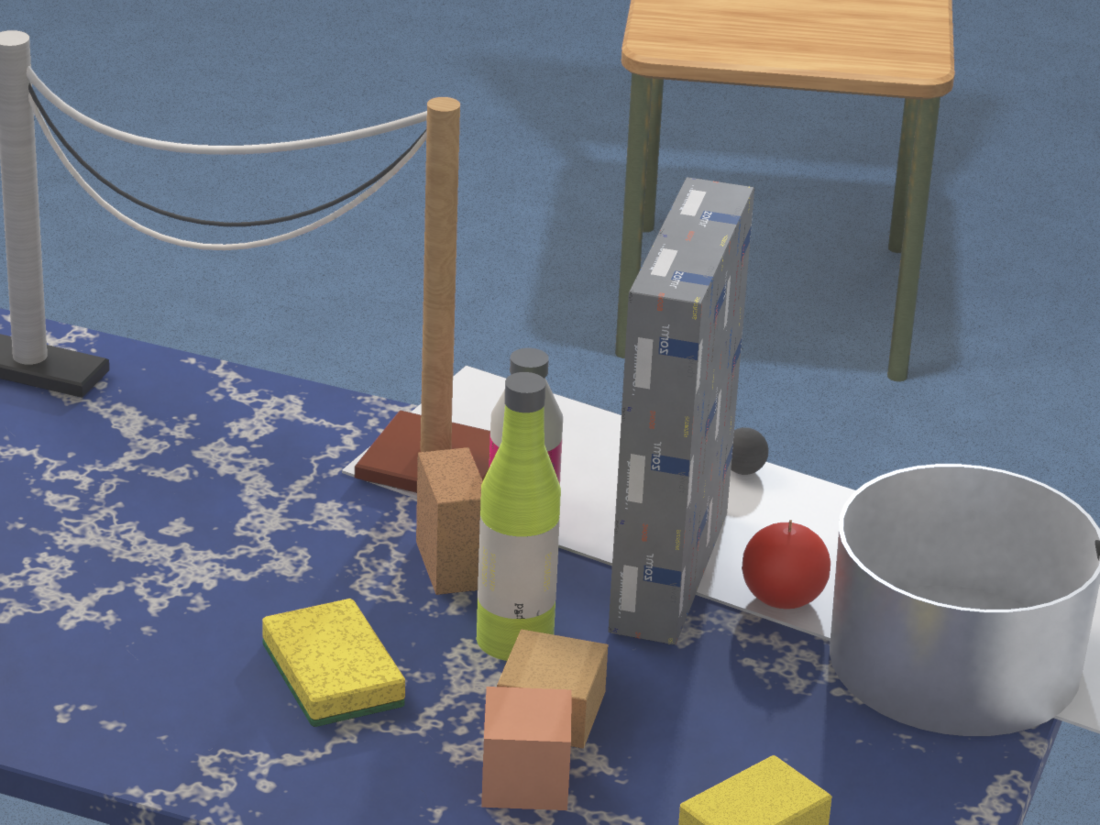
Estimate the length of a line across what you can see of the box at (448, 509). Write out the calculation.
Actual span ≈ 11.4 cm
Endpoints: (447, 593), (450, 449)
Apparent span = sqrt((450 - 447)^2 + (593 - 449)^2) = 144 px
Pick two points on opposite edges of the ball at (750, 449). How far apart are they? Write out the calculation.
Actual span ≈ 3.8 cm
Endpoints: (748, 474), (752, 429)
Apparent span = sqrt((752 - 748)^2 + (474 - 429)^2) = 45 px
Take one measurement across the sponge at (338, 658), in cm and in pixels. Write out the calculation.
Actual span ≈ 7.9 cm
Endpoints: (289, 688), (376, 636)
Apparent span = sqrt((376 - 289)^2 + (688 - 636)^2) = 101 px
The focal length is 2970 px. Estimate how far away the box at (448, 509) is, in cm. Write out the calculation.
Distance from the camera = focal length * actual span / apparent span = 2970 * 11.4 / 144 = 235.1 cm
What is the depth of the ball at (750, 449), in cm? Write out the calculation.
Distance from the camera = focal length * actual span / apparent span = 2970 * 3.8 / 45 = 250.8 cm
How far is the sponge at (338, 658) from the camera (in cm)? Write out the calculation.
Distance from the camera = focal length * actual span / apparent span = 2970 * 7.9 / 101 = 232.3 cm
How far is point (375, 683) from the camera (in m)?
2.20
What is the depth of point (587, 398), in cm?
405.2
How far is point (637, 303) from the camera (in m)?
2.15
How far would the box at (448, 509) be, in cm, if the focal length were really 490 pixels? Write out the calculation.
Distance from the camera = focal length * actual span / apparent span = 490 * 11.4 / 144 = 38.8 cm
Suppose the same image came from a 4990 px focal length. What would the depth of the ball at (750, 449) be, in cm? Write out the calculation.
Distance from the camera = focal length * actual span / apparent span = 4990 * 3.8 / 45 = 421.4 cm
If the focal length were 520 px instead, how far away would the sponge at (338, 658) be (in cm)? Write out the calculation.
Distance from the camera = focal length * actual span / apparent span = 520 * 7.9 / 101 = 40.7 cm
